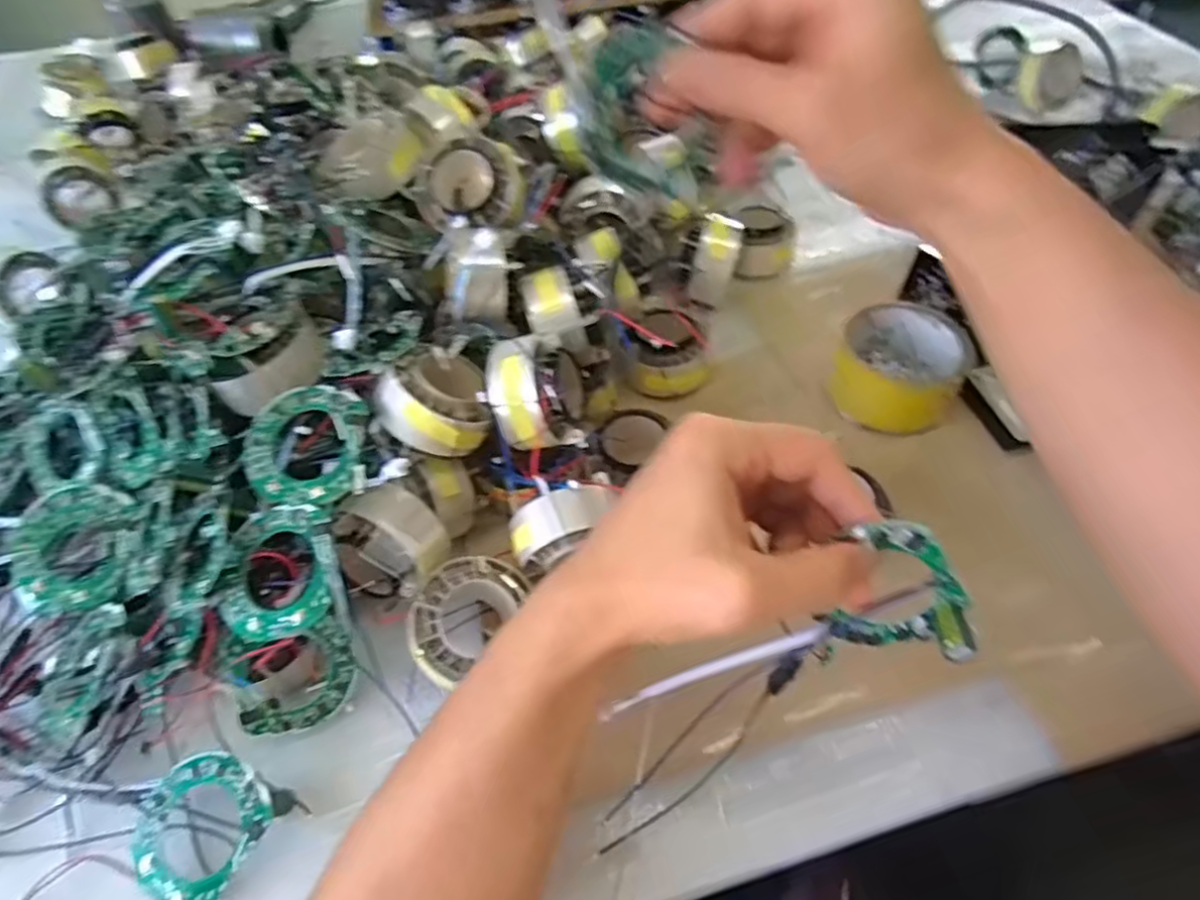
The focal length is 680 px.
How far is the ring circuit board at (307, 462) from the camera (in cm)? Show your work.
Endpoints: (243, 445), (364, 445)
Physical size ≈ 6.4 cm
Size in the image = 364 - 243 = 121 px
Distance = focal length × physical size / size in the image = 680 × 6.4 / 121 = 36.0 cm
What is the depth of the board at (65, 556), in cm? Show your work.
Endpoints: (8, 547), (134, 548)
Physical size ≈ 6.9 cm
Size in the image = √((134 - 8)² + (548 - 547)²) = 126 px
Distance = focal length × physical size / size in the image = 680 × 6.9 / 126 = 37.2 cm
